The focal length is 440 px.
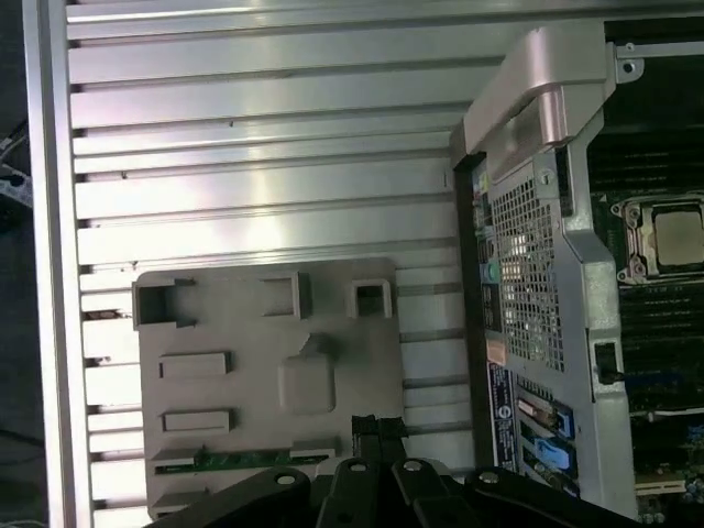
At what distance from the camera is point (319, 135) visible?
37.9cm

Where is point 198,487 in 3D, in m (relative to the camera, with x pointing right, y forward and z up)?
(-0.127, 0.357, -0.181)

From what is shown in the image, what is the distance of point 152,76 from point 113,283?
183mm

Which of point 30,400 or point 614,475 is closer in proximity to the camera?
point 614,475

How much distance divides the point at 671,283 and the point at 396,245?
232 mm

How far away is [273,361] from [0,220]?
1.204m

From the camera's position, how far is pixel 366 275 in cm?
36.9

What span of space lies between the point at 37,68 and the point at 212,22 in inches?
6.16

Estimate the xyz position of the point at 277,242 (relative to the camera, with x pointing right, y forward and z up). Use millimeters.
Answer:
(-64, 375, 23)

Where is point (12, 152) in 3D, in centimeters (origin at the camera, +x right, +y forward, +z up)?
(-93.5, 118.5, 32.2)

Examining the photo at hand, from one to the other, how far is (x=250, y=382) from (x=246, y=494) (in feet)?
0.888

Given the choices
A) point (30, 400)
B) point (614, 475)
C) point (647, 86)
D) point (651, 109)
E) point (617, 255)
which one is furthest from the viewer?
point (30, 400)

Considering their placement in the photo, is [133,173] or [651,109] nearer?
[651,109]

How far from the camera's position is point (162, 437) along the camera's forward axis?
1.170 feet

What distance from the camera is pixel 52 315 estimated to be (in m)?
0.368

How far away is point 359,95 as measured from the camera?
38.0 cm

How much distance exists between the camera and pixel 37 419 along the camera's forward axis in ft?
3.824

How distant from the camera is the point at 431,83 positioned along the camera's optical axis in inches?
15.02

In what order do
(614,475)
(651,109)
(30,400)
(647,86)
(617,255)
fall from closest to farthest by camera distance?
(614,475)
(647,86)
(651,109)
(617,255)
(30,400)

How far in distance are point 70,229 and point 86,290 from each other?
0.055 meters

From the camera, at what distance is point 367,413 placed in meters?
0.364

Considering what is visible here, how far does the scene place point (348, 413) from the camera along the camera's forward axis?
0.364 m

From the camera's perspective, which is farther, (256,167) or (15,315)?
(15,315)
